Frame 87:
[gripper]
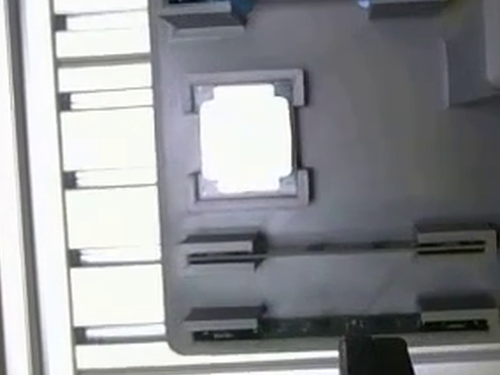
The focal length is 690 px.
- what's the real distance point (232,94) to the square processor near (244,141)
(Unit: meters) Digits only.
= 0.023
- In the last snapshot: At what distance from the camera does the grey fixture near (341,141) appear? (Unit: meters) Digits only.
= 0.333
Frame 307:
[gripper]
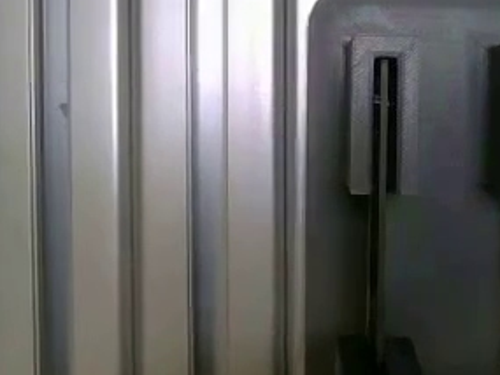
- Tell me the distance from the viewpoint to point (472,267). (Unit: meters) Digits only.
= 0.173
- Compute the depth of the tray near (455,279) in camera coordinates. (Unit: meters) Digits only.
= 0.174
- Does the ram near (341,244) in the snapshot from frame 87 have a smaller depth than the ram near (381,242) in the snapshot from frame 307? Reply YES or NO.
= NO
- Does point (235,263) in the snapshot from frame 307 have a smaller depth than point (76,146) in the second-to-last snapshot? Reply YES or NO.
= YES
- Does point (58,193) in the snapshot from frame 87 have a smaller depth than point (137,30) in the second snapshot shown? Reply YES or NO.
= NO
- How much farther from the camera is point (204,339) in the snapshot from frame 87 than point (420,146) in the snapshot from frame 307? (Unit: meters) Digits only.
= 0.155
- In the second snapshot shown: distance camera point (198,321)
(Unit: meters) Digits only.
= 0.186
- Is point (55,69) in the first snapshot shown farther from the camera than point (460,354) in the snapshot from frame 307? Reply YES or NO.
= YES
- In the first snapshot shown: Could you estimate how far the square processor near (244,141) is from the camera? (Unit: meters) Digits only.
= 0.327
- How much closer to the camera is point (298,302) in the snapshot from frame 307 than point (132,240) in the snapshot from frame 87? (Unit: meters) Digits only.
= 0.176
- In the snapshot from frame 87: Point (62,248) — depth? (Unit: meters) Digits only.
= 0.363
